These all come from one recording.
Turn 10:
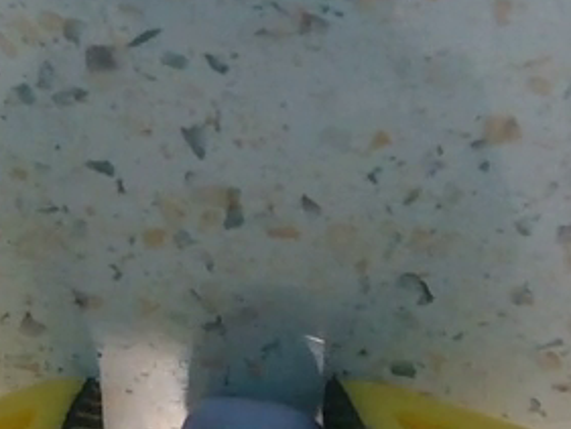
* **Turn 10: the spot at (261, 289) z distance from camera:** 89 mm.
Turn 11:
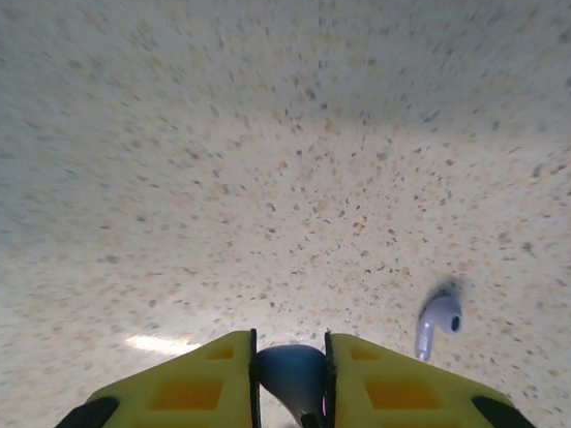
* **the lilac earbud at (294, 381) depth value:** 83 mm.
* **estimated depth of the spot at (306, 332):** 190 mm.
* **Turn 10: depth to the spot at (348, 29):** 77 mm.
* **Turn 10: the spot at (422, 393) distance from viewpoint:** 96 mm.
